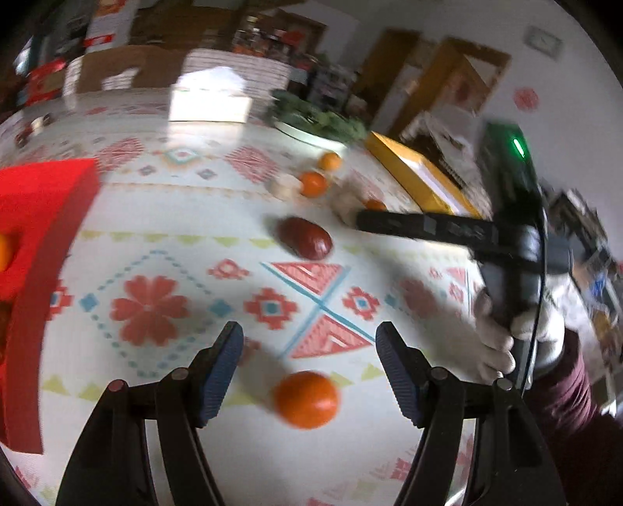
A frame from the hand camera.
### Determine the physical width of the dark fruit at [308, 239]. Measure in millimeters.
I'd say 29 millimeters.

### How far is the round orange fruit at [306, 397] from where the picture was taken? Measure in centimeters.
I'd estimate 10.3 centimeters.

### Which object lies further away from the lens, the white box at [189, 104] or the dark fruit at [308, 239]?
The white box is further away.

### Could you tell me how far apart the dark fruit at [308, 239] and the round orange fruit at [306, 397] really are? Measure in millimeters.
It's about 119 millimeters.

